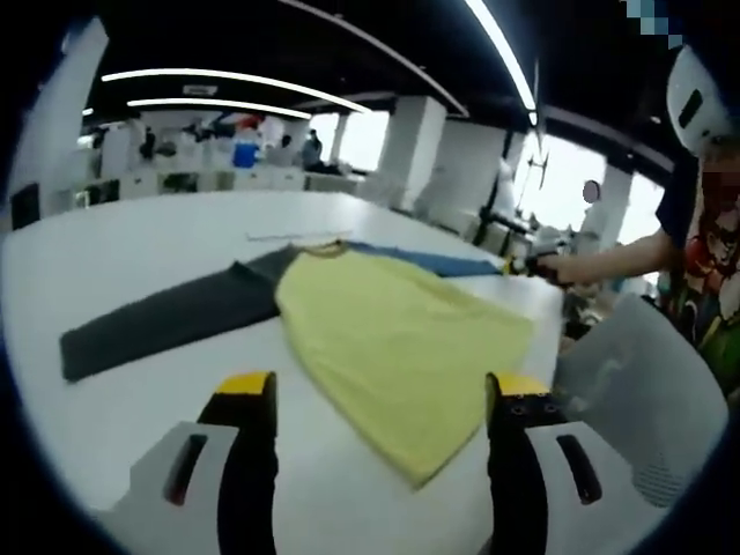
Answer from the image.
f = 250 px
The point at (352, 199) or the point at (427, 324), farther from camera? That's the point at (352, 199).
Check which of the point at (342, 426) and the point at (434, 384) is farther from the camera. My answer is the point at (434, 384).
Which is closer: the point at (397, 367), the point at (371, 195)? The point at (397, 367), I think.
